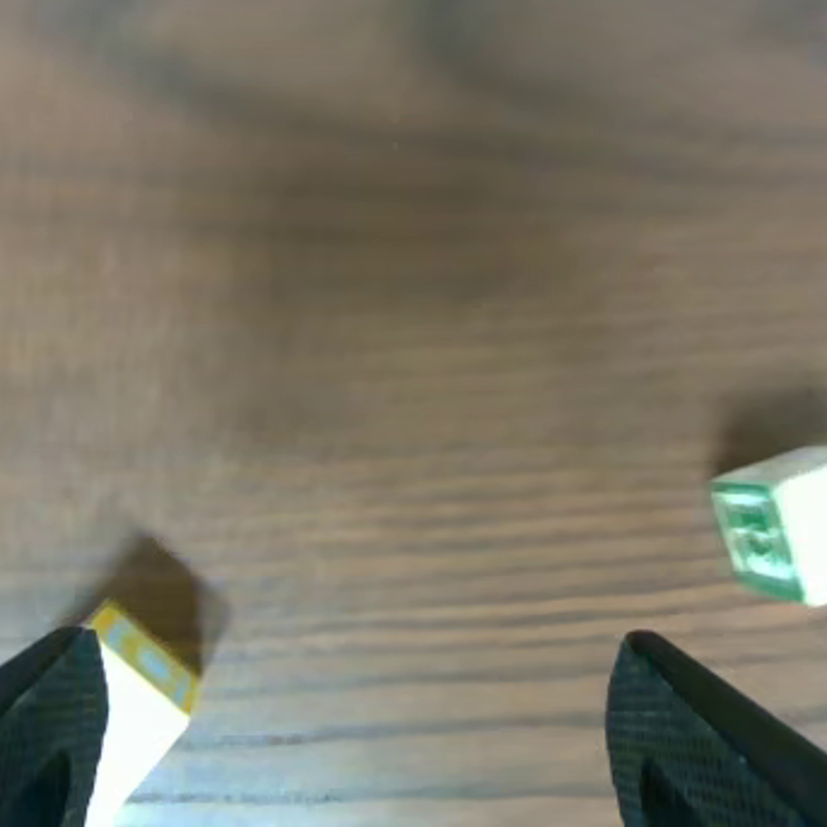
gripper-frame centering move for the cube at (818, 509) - 11.0 centimeters right, 3.2 centimeters down.
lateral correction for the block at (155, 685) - Left.
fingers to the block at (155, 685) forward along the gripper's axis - 5.1 centimeters.
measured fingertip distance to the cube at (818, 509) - 14.0 centimeters.
